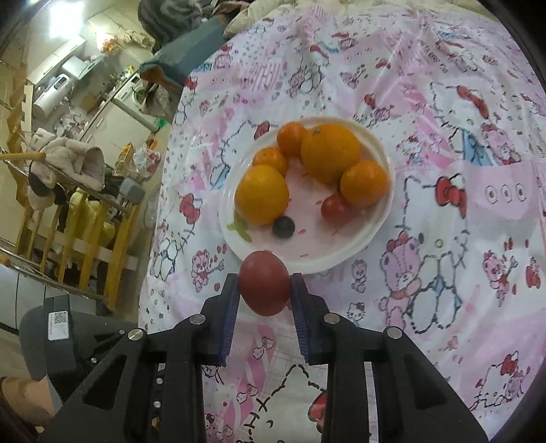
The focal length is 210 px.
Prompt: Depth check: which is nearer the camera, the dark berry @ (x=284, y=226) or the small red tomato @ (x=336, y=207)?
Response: The small red tomato.

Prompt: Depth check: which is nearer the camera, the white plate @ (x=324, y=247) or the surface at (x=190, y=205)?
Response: The white plate @ (x=324, y=247).

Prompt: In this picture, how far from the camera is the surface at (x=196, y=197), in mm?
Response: ~297 mm.

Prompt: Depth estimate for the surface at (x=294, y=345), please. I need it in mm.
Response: ~172 mm.

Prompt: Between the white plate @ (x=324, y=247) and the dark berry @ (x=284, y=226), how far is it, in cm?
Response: ~4.7 cm.

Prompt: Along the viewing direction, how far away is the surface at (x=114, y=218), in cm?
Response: ~168.6 cm.

